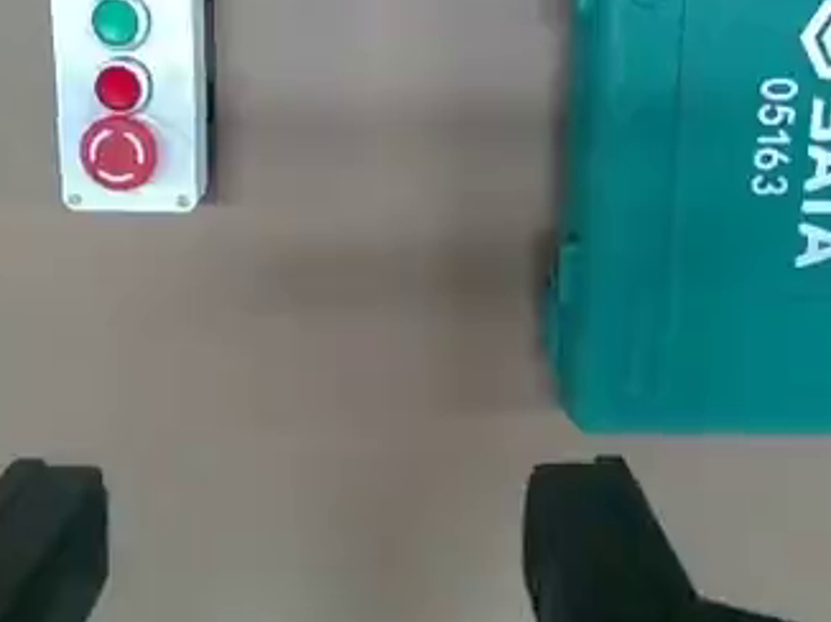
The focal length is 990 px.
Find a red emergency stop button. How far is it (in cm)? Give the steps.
Pixel: (118, 146)
Edges: (80, 152), (156, 152)
Size in the image = 156 - 80 = 76 px
Real size ~ 3.8 cm
Depth = focal length * real size / size in the image = 990 * 3.8 / 76 = 49.5 cm
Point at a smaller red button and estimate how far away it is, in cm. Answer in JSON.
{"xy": [118, 87], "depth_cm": 49.6}
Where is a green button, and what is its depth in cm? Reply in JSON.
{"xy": [118, 16], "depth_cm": 48.9}
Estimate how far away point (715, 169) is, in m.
0.509
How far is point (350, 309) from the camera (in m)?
0.605
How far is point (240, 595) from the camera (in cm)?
65.4
